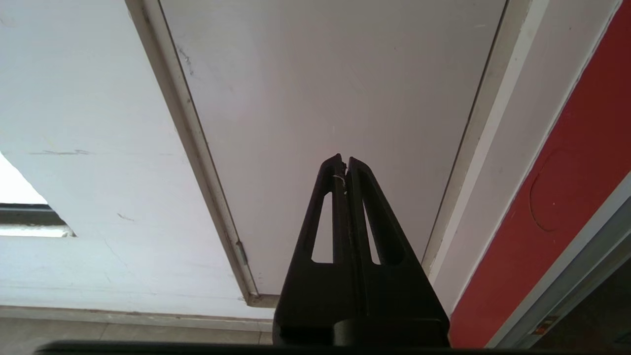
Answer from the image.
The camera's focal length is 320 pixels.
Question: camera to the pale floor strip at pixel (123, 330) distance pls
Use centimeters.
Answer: 120.0 cm

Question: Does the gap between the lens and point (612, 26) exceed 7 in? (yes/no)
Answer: Yes

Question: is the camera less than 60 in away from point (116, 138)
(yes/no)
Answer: Yes

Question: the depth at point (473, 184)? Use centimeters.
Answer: 63.7 cm

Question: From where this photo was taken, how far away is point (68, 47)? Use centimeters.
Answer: 49.9 cm

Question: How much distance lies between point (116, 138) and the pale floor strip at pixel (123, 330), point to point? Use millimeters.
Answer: 948 mm

